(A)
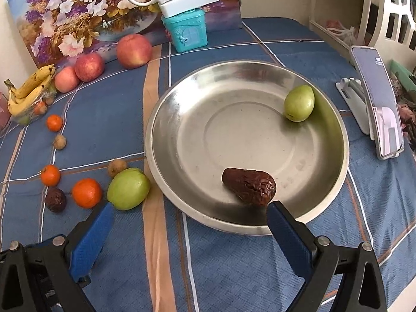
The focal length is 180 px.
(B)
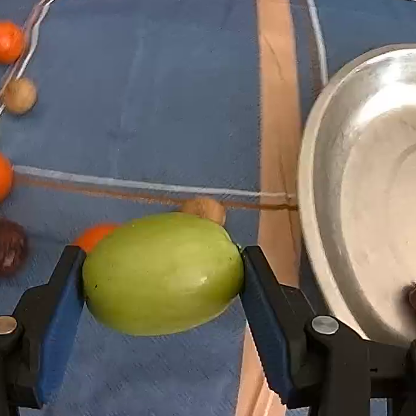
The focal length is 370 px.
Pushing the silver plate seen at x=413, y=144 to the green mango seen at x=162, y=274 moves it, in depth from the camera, closer
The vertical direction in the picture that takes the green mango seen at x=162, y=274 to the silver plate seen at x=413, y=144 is up.
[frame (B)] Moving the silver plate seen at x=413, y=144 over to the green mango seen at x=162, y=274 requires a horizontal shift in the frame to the left.
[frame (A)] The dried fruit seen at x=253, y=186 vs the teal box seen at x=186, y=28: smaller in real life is the dried fruit.
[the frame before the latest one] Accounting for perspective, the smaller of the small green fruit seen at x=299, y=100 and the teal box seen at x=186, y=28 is the small green fruit.
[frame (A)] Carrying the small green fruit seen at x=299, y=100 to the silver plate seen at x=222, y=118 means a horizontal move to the left in the frame.
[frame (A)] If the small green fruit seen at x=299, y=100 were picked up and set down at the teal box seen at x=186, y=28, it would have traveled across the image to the left.
